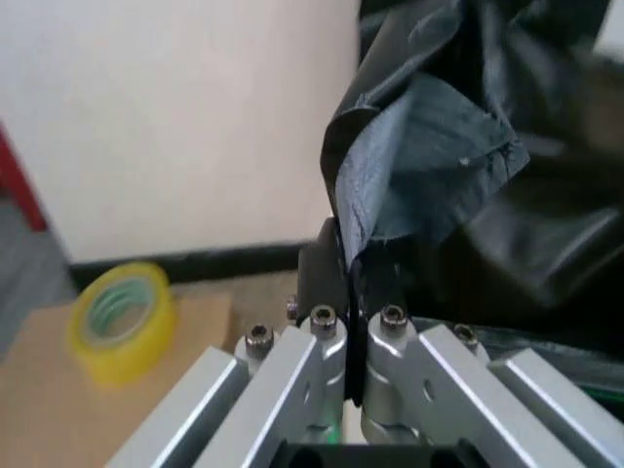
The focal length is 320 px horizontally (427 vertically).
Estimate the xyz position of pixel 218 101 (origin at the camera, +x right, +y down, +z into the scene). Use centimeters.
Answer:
(-12.4, -13.6, 41.7)

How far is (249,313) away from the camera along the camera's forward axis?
20.17 inches

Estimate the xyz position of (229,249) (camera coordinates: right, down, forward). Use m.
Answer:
(-0.139, 0.013, 0.534)

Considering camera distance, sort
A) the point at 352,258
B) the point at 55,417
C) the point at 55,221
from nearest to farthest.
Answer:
the point at 352,258 → the point at 55,417 → the point at 55,221

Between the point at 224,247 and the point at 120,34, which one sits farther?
the point at 224,247

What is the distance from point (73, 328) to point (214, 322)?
0.555 feet

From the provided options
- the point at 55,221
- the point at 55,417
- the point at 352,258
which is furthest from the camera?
the point at 55,221

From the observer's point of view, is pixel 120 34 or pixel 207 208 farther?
pixel 207 208

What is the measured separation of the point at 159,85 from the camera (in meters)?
0.401

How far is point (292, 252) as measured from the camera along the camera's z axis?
1.792ft

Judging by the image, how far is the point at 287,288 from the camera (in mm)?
542

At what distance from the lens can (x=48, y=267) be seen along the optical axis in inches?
23.65

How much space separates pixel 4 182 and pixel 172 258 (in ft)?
1.146

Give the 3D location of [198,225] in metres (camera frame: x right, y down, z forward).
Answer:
(-0.183, -0.016, 0.507)

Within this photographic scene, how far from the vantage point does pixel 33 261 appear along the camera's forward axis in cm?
61.1

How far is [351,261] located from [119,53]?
1.338ft

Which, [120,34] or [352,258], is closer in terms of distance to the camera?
[352,258]

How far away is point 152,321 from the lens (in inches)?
15.36

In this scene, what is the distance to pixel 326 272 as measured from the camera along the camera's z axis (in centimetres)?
10.7

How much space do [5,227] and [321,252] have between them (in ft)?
2.847

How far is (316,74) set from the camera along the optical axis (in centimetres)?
41.0

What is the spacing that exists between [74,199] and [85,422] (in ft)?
0.823

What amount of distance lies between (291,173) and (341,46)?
150 millimetres
